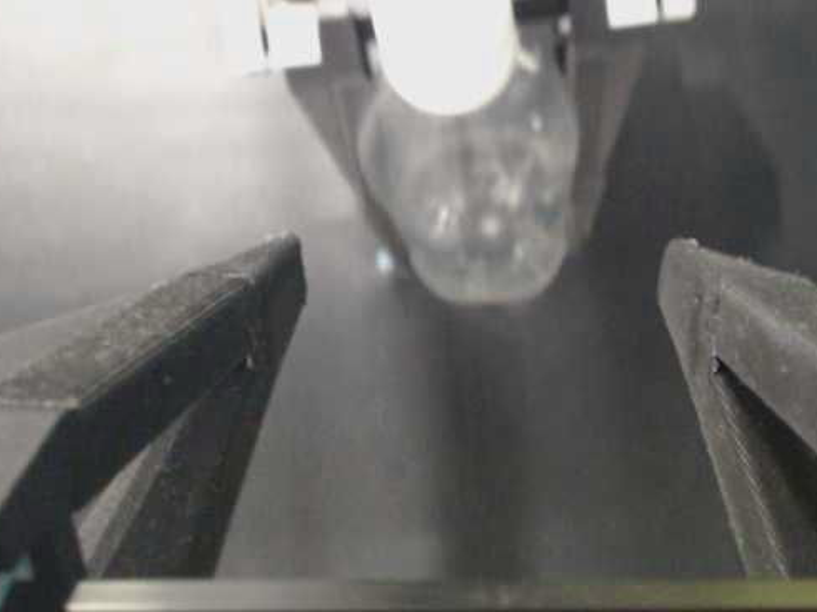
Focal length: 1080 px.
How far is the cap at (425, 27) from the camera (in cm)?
25.3
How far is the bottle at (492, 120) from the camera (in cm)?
31.8
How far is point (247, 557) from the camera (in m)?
0.41
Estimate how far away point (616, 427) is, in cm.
41.1
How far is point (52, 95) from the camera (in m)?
0.47
